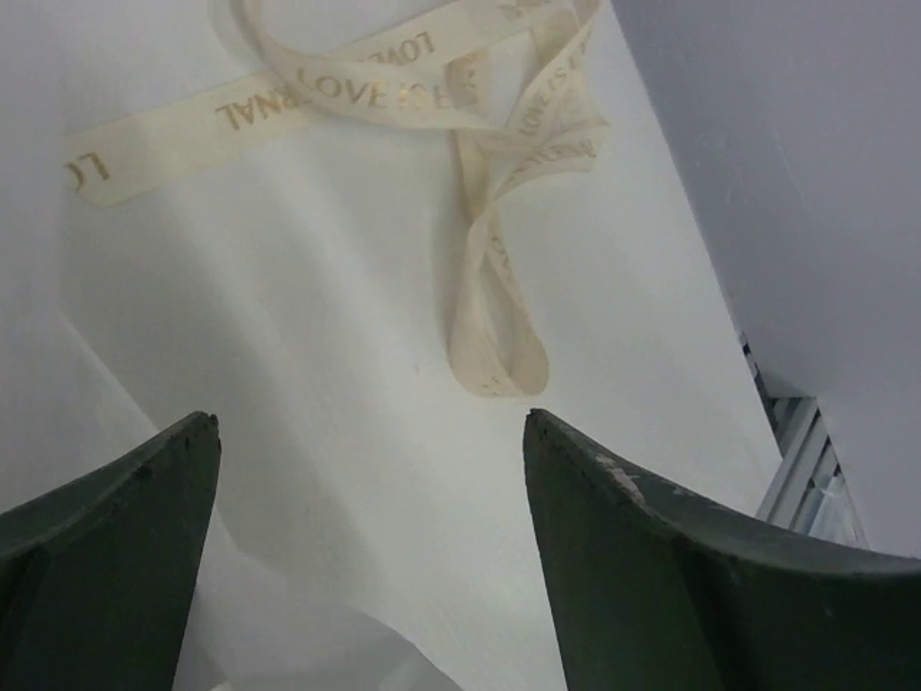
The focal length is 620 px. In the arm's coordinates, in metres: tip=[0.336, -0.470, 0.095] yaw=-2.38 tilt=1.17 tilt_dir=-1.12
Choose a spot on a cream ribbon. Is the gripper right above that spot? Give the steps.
Cream ribbon: pixel (406, 78)
Where the gripper would land: (234, 437)
Offset right in the picture: about 0.045 m
Offset up in the picture: about 0.133 m
Picture right, in the arm's axes = (cos(yaw), sin(yaw)) = (cos(-2.38), sin(-2.38)) = (-0.724, -0.690)
Picture up, in the arm's axes = (-sin(yaw), cos(yaw)) = (0.690, -0.724)
Move = offset right * picture right + offset up * picture up = 0.045 * (-0.724, -0.690) + 0.133 * (0.690, -0.724) = (0.059, -0.127) m
Target = tip + move = (0.336, -0.470) + (0.059, -0.127) = (0.395, -0.597) m
Length of the move = sqrt(0.059^2 + (-0.127)^2) = 0.140 m
Lined up (within 0.02 m)? 0.140 >= 0.02, so no
